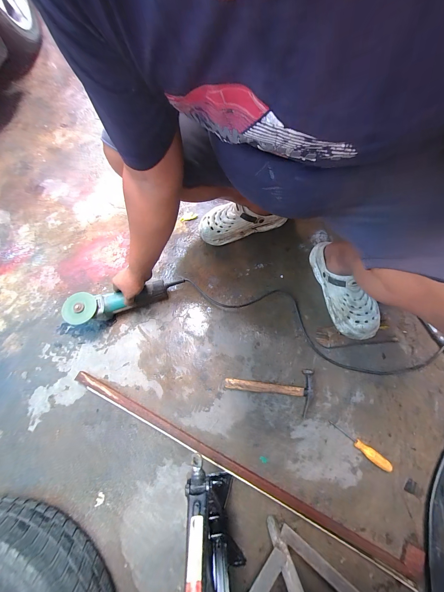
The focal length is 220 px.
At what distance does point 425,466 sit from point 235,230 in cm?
79.0

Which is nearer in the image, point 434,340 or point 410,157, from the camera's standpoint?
point 410,157

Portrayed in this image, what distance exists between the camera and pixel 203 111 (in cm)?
26.2

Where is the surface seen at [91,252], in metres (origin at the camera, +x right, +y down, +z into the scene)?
(-0.442, -0.147, 0.758)

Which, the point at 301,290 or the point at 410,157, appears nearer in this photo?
the point at 410,157

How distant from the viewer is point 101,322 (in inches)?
26.60

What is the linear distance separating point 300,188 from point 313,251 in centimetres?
43.0

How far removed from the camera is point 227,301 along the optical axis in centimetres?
69.0

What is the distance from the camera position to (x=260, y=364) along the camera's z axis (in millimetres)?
633

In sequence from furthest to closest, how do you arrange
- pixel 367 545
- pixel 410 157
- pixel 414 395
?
1. pixel 414 395
2. pixel 367 545
3. pixel 410 157

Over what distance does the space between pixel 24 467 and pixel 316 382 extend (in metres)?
0.779

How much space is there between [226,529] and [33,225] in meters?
1.115

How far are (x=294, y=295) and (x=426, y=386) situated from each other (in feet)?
1.386

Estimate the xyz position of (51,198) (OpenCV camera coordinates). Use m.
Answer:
(-0.661, -0.381, 0.868)

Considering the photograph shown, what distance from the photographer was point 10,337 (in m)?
0.649

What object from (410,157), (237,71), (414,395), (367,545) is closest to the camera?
(237,71)

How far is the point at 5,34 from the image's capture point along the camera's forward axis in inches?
41.20

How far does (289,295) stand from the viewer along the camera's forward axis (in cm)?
68.3

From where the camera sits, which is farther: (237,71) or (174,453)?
(174,453)

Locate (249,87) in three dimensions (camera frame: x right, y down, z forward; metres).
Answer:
(0.025, -0.192, 0.206)

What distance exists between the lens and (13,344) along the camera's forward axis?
2.124ft

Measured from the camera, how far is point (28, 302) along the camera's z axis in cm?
68.4

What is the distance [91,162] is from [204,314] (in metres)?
0.805
